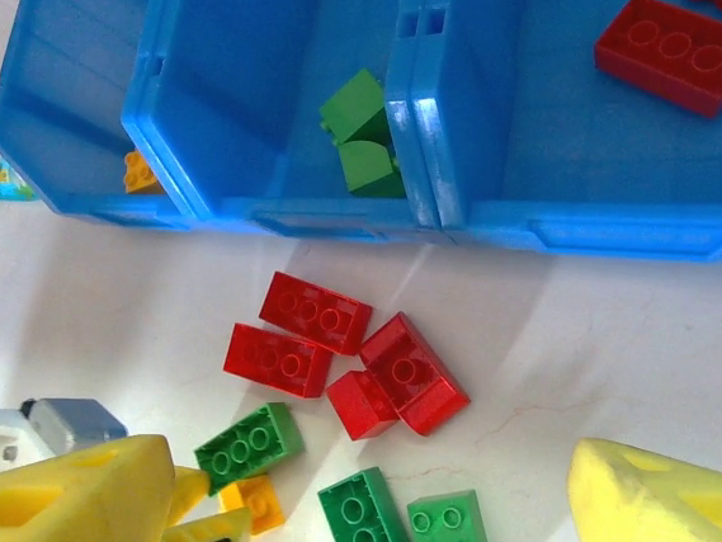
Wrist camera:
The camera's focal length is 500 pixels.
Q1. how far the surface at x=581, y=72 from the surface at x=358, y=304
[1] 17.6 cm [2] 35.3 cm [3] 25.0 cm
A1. [1]

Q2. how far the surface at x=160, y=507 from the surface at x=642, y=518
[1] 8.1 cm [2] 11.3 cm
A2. [1]

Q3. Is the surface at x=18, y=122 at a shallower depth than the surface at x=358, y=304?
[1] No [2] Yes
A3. [1]

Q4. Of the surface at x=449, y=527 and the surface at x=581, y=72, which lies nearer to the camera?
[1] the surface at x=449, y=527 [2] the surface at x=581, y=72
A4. [1]

